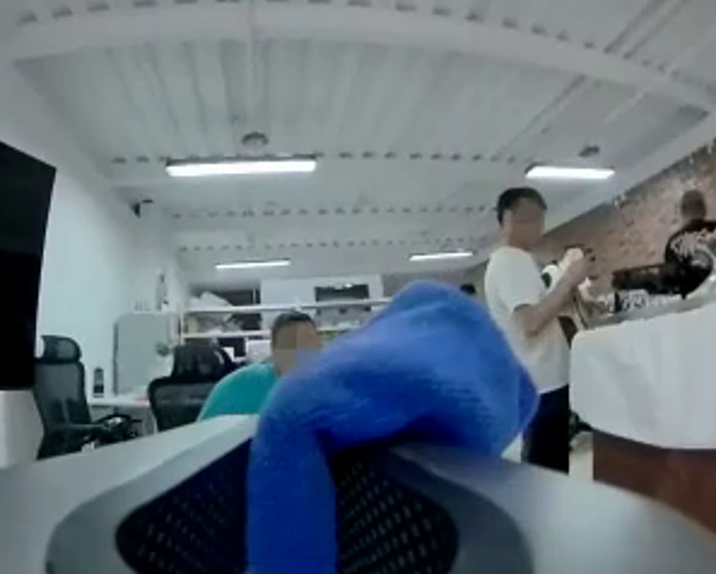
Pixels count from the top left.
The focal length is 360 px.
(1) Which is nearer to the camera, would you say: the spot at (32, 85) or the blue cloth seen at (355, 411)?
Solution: The blue cloth seen at (355, 411) is in front.
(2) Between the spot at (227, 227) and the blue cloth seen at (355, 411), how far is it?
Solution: About 14.8 ft.
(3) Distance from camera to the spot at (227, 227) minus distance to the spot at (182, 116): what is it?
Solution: The spot at (227, 227) sits 5.9 ft further back.
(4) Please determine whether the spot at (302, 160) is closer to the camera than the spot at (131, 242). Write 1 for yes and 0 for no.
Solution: 1
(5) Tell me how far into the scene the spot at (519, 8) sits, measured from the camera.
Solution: Depth: 6.0 ft.
